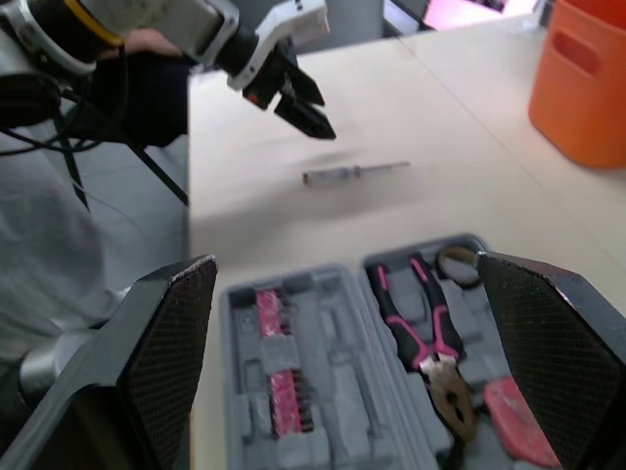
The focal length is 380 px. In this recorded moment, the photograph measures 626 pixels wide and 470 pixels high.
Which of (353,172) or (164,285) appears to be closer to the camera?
(164,285)

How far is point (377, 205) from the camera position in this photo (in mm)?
427

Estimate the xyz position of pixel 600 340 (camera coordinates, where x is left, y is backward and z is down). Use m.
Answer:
(-0.045, -0.060, 0.017)

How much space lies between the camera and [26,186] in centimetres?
75.9

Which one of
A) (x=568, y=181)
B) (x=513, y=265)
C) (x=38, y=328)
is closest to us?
(x=513, y=265)

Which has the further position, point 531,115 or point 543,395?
point 531,115

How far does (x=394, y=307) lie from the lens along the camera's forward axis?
1.071 ft

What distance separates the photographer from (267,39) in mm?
351

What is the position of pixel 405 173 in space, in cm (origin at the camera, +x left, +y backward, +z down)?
(-10.7, -45.8, -7.4)

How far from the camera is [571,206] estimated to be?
0.40 meters

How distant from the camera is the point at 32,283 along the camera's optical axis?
2.761 ft

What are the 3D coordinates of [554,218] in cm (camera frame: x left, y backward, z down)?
(-24.3, -38.9, -1.7)

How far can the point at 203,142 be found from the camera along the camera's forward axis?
0.55 meters

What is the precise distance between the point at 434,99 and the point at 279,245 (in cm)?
33.8

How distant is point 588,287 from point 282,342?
26.7 cm

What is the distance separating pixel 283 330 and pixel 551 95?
0.40m

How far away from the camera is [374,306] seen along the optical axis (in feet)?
1.09

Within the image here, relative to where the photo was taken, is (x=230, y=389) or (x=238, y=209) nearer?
(x=230, y=389)

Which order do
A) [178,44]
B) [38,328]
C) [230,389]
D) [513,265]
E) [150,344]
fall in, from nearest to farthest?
[150,344] → [513,265] → [230,389] → [178,44] → [38,328]

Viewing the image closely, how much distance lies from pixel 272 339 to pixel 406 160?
0.926ft

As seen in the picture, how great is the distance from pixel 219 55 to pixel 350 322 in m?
0.27

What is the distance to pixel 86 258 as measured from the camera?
94.2 centimetres

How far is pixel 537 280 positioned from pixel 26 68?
15.09 inches
